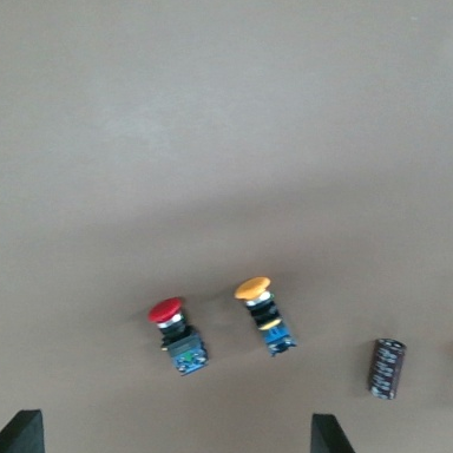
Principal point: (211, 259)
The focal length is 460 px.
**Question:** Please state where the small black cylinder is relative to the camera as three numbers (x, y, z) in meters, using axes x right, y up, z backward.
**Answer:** (0.194, -0.118, -0.495)

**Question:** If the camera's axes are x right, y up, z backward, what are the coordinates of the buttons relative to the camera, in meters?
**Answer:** (-0.025, -0.099, -0.486)

